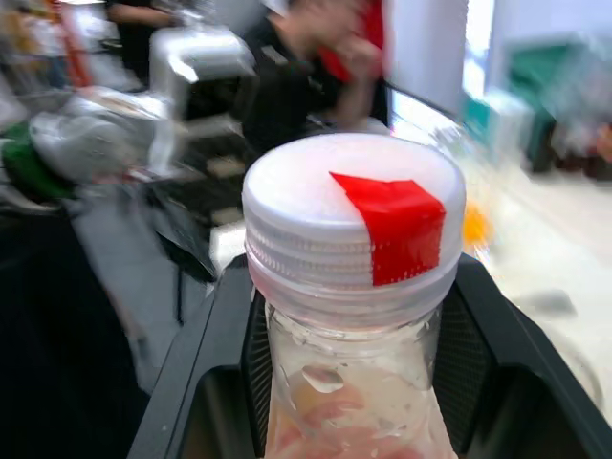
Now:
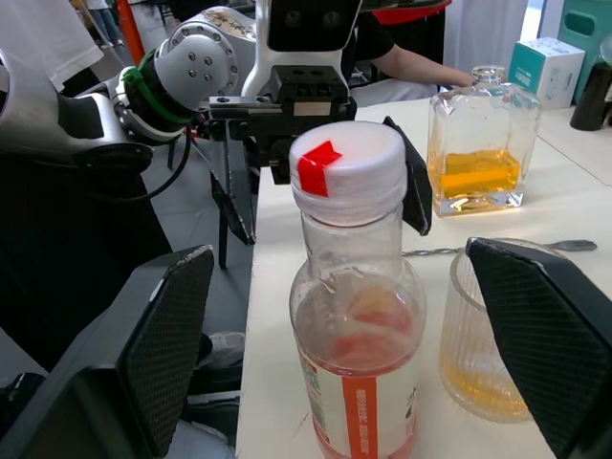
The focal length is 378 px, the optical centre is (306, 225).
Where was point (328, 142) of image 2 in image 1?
moved
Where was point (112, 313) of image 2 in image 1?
on the gripper
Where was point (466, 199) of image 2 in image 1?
hidden
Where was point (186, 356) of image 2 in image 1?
on the gripper
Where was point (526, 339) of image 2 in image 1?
on the gripper
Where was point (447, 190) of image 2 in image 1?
hidden
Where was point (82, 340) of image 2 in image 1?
on the gripper
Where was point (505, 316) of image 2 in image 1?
on the gripper
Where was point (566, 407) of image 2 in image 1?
on the gripper
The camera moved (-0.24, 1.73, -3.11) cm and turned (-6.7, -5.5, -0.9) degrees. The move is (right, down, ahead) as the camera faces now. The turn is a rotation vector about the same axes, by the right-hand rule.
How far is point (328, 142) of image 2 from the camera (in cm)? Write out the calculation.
Same point in image 1: it moved, so can't triangulate
Depth by eye ≈ 11.7 cm
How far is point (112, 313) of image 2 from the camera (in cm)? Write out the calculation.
Same point in image 1: it moves with the camera, so can't triangulate
Depth by eye ≈ 6.5 cm
